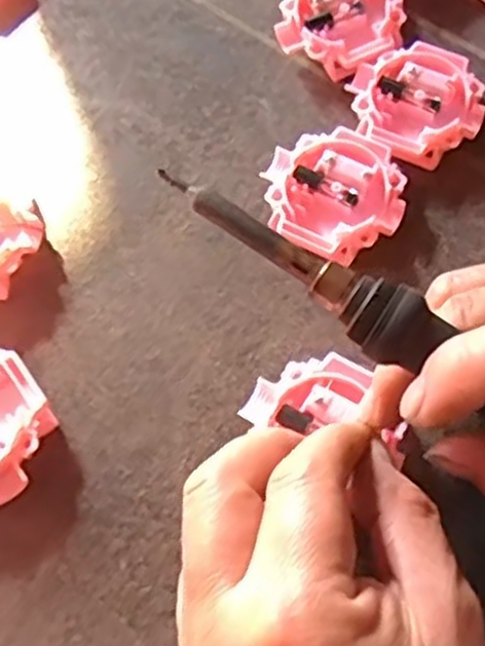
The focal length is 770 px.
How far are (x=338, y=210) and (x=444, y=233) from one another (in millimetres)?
43

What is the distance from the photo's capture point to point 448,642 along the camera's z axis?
0.652ft

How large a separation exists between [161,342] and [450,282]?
0.368ft

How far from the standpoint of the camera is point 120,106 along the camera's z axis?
33.2 centimetres

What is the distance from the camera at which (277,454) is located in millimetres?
234

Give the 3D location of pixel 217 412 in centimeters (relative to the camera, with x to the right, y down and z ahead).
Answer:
(-0.8, 3.2, 28.3)

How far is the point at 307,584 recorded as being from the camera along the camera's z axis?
0.628 feet

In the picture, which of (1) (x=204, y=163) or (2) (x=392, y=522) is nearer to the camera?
(2) (x=392, y=522)

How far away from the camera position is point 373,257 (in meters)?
0.29

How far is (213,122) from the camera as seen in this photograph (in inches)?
12.76

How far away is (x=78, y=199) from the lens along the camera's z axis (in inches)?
12.54

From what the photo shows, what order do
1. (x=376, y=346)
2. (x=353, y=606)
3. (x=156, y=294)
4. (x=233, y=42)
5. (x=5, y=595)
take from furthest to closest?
(x=233, y=42) > (x=156, y=294) > (x=5, y=595) > (x=376, y=346) > (x=353, y=606)

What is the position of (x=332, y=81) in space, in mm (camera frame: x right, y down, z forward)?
(38, -104, 321)

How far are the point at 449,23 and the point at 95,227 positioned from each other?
0.18 metres

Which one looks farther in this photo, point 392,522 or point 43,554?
point 43,554

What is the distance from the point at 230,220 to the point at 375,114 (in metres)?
0.11

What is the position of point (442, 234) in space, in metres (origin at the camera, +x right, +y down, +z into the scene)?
(0.078, -0.035, 0.293)

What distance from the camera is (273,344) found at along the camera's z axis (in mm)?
288

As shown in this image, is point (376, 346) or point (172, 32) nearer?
point (376, 346)

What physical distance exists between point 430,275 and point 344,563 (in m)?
0.13

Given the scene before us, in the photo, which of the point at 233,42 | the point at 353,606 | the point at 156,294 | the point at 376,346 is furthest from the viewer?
the point at 233,42

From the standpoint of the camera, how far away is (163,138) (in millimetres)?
325

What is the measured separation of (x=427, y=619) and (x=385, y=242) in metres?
0.14
